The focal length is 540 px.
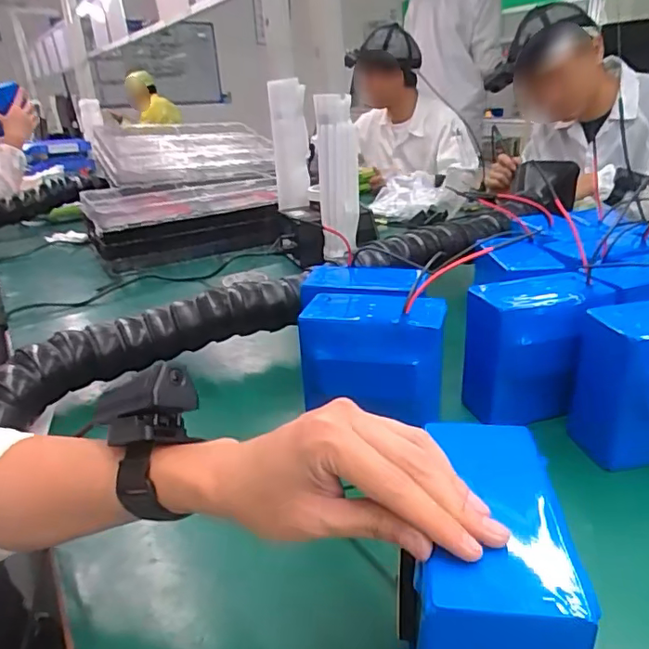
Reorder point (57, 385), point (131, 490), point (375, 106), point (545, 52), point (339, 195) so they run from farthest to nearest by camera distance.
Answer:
point (375, 106), point (545, 52), point (339, 195), point (57, 385), point (131, 490)

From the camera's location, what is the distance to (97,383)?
703 millimetres

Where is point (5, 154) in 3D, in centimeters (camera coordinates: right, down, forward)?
(-98.1, -52.3, 172.3)

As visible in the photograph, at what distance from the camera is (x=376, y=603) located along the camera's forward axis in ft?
1.265

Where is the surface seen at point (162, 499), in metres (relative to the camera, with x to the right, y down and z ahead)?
(-0.096, 0.105, 0.323)

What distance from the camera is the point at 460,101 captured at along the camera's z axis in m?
2.536

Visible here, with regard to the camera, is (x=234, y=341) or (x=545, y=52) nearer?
(x=234, y=341)

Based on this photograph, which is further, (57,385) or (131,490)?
(57,385)

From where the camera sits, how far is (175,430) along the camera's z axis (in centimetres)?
34.2

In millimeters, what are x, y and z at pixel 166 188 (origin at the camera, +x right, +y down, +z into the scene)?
(-386, -336, 1353)

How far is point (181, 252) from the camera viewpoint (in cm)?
117.2

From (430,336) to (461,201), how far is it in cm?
100.3

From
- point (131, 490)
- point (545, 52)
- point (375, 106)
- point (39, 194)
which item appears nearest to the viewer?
point (131, 490)

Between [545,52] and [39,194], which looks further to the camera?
[39,194]

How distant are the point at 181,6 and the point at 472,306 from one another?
1.438 m

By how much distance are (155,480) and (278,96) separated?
922 millimetres

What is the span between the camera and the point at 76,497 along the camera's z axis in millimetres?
337

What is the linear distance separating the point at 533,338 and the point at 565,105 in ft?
3.200

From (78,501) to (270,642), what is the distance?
164 mm

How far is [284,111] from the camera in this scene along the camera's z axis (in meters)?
1.100

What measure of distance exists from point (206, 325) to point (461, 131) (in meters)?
1.368

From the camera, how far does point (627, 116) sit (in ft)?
4.058

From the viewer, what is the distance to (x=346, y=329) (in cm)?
51.4
